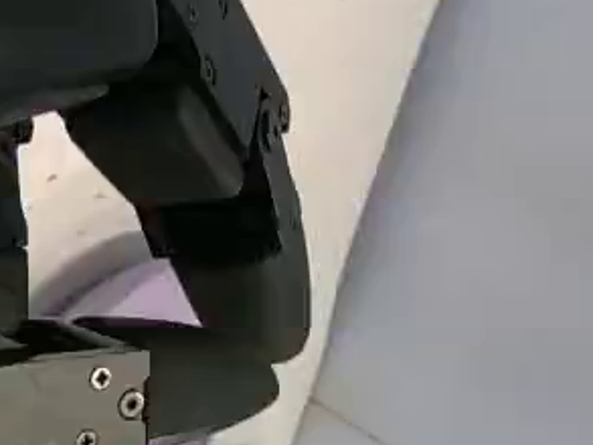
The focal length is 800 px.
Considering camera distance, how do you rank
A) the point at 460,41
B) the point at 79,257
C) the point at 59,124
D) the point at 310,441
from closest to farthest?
the point at 59,124 < the point at 79,257 < the point at 460,41 < the point at 310,441

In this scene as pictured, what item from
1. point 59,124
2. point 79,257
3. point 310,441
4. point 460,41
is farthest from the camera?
point 310,441

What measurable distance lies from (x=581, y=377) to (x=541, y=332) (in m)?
0.04

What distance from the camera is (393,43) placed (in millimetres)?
515

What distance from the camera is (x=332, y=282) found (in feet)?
2.05

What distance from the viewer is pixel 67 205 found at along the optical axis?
277mm

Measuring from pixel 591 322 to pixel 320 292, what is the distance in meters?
0.18

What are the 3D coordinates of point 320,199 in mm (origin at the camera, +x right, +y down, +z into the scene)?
(14, -14, 518)

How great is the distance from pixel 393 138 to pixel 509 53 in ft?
0.32

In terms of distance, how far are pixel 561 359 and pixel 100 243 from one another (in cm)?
37.7

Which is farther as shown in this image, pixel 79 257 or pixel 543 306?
pixel 543 306

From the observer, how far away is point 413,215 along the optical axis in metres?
0.61

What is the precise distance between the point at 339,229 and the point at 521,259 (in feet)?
0.41

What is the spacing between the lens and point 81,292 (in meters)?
0.31

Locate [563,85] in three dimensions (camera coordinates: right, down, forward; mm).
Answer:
(164, -85, 532)

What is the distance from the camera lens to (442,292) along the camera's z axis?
0.61 metres

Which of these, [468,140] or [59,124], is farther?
[468,140]

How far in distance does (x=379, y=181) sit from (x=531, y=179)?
10.9 cm

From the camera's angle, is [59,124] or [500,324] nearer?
[59,124]

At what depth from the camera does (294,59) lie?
0.40m

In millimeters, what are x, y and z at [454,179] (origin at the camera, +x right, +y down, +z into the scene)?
(108, -30, 584)

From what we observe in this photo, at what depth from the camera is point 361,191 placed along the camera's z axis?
0.59 m

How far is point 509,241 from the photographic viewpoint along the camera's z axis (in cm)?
57.3
